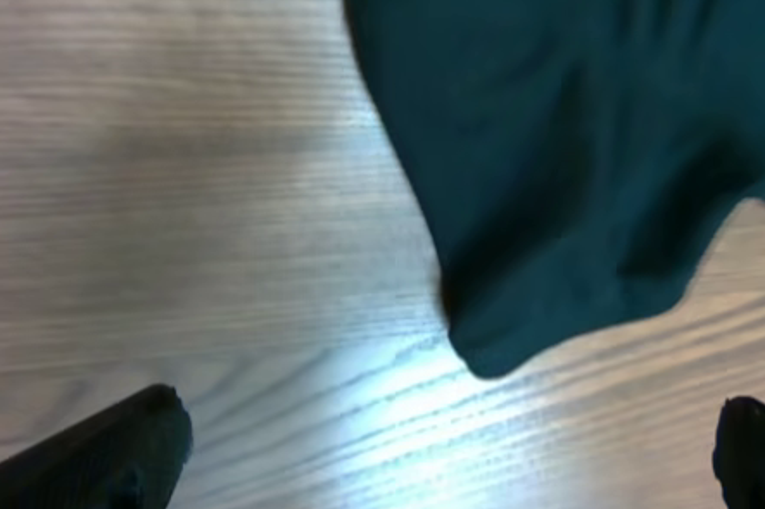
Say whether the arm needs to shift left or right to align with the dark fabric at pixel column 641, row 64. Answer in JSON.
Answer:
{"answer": "right"}
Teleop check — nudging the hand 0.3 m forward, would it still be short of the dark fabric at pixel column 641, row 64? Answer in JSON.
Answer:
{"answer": false}
